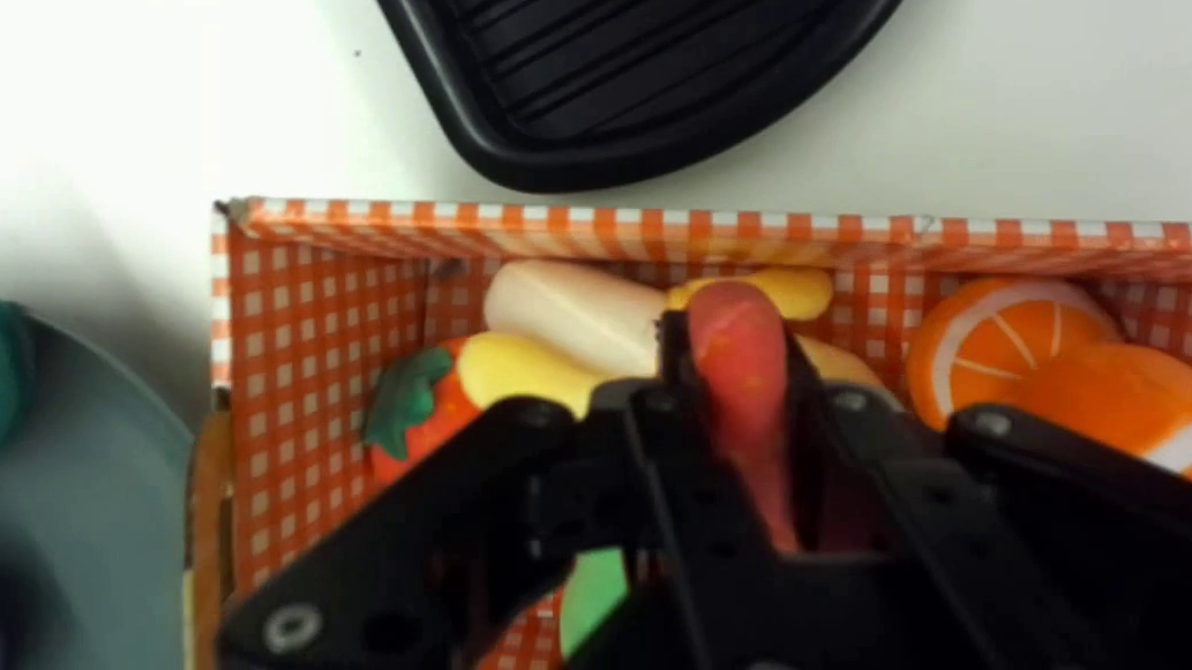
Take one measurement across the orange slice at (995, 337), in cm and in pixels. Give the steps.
Physical span: about 5.3 cm
Opposite edges: (908, 385), (1083, 290)
Span in pixels = sqrt((1083 - 908)^2 + (385 - 290)^2) = 199 px
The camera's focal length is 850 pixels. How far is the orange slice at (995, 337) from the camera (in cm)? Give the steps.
Distance = focal length * physical span / span in pixels = 850 * 5.3 / 199 = 22.6 cm
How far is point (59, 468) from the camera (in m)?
0.326
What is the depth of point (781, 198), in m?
0.284
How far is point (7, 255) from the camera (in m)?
0.332
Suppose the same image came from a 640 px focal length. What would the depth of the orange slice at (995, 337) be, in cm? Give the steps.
Distance = focal length * physical span / span in pixels = 640 * 5.3 / 199 = 17.0 cm
